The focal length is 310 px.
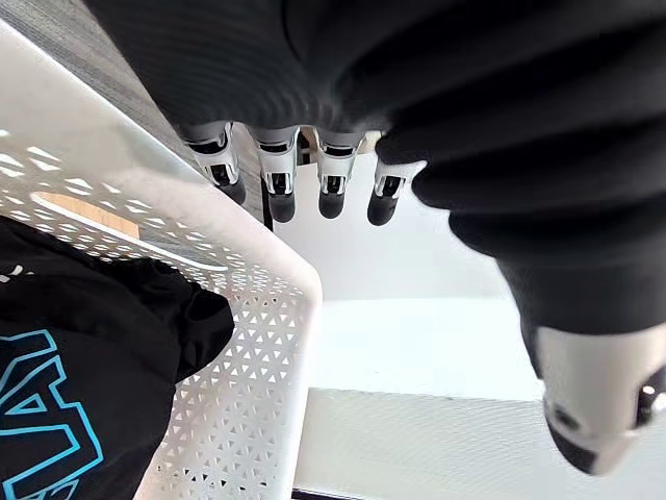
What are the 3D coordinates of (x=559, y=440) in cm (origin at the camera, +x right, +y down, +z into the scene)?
(6.3, 5.1, 9.0)

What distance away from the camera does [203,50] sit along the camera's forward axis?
4.8cm

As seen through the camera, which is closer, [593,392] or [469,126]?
[469,126]

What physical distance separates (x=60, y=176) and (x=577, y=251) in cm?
10.8

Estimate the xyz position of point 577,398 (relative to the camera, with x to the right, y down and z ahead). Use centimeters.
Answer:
(5.6, 3.2, 7.4)

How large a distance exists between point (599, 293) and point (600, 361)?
0.017m

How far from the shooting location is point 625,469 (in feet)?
0.633

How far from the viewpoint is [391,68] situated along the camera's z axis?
42 millimetres

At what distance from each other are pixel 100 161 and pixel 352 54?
6.2cm

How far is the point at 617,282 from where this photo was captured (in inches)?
1.94

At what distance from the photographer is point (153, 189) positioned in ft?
0.276

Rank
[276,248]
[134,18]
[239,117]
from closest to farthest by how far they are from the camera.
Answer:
1. [134,18]
2. [239,117]
3. [276,248]

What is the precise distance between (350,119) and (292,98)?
0.011m

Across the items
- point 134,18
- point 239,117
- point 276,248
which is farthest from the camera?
point 276,248

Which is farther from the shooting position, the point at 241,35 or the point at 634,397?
the point at 634,397

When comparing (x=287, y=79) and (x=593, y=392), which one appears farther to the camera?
(x=593, y=392)

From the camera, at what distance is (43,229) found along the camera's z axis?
134 millimetres

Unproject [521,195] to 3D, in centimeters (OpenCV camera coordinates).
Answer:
(2.9, -1.1, 5.0)

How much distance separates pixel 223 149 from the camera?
11.0 cm

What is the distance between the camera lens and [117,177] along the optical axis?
0.074m

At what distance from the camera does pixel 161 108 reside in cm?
6.8

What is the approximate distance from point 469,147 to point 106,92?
2.920ft

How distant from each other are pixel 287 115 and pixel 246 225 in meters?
0.084
